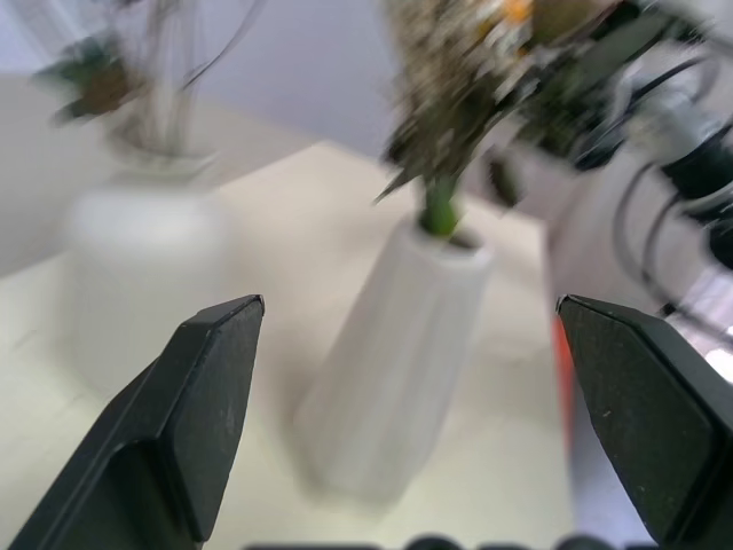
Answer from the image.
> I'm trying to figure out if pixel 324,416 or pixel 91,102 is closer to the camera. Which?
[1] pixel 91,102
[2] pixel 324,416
[1]
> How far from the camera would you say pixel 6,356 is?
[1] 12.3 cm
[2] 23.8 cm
[2]
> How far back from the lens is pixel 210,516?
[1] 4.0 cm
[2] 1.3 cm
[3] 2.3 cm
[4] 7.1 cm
[4]
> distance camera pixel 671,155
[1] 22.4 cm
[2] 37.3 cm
[2]
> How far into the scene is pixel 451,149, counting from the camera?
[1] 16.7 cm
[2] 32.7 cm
[1]
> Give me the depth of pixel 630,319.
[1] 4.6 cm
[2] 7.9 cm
[2]
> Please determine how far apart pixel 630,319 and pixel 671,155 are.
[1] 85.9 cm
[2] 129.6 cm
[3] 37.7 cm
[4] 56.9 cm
[3]
